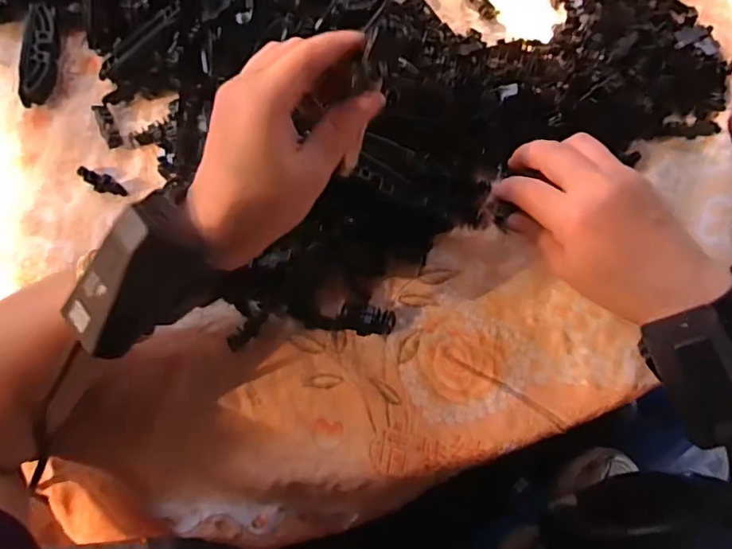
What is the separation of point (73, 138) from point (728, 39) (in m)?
0.49

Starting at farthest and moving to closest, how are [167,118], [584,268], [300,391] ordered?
[167,118] → [300,391] → [584,268]

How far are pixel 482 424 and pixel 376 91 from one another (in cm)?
20.7

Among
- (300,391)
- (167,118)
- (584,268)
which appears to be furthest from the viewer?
(167,118)

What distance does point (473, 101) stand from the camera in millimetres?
357

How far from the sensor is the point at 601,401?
328 millimetres

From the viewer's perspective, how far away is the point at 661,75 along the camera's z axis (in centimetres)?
36.7

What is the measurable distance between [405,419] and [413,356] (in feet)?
0.13

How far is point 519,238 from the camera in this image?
355 mm

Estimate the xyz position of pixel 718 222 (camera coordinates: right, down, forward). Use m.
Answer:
(0.242, -0.036, 0.357)

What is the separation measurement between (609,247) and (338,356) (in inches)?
6.76

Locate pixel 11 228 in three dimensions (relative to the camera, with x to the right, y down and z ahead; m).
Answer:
(-0.237, -0.031, 0.347)

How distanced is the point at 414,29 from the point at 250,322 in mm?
233

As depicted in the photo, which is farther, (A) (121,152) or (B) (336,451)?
(A) (121,152)

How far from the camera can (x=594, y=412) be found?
328 mm

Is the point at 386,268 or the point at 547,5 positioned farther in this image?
the point at 547,5

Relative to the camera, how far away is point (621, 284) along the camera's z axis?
28.8cm

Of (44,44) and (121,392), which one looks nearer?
(121,392)

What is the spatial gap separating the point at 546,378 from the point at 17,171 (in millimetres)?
381

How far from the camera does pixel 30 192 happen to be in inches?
13.93

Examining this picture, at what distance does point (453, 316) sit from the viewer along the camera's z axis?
340 millimetres

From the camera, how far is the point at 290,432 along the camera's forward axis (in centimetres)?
31.9

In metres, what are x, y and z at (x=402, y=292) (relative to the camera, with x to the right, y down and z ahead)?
(0.024, 0.012, 0.343)
